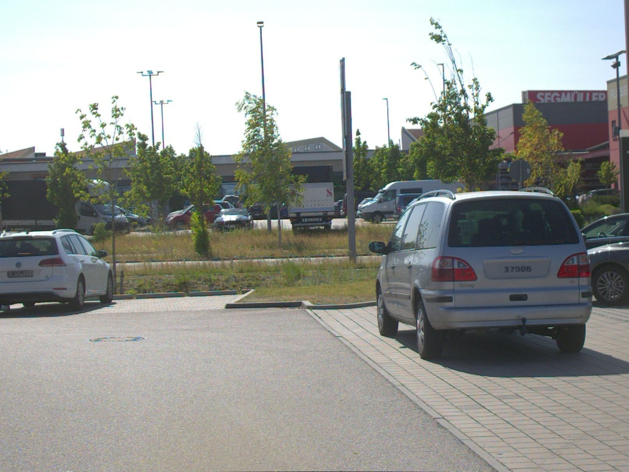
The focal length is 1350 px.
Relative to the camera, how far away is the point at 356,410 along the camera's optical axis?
10.6m

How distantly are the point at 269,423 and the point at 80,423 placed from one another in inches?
54.6

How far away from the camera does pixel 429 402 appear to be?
11109mm

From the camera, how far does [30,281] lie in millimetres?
23285

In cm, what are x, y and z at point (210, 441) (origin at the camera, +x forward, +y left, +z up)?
(907, 70, -137)

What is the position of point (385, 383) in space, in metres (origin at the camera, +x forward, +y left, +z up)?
(12.30, -0.65, -1.34)

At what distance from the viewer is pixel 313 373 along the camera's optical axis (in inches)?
515

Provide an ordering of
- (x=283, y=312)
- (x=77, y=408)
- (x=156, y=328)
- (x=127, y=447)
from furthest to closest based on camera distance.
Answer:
(x=283, y=312), (x=156, y=328), (x=77, y=408), (x=127, y=447)

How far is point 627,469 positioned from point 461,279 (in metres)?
5.42

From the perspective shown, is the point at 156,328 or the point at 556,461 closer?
the point at 556,461

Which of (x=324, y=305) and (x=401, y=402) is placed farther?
(x=324, y=305)

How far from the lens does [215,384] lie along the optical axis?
1213cm

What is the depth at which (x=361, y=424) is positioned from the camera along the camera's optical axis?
9.79m

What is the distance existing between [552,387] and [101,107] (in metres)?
22.0

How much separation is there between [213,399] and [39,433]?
6.57 ft

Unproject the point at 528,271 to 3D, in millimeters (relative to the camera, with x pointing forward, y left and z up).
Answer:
(13520, -2145, -354)

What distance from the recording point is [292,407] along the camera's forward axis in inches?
422

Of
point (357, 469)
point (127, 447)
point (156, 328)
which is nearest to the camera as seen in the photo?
point (357, 469)

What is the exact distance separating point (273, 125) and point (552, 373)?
162 ft

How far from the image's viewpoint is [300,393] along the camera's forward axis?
11579 millimetres

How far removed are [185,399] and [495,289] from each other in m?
3.74

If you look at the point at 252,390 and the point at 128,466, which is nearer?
the point at 128,466

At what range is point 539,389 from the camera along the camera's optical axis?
1166 cm
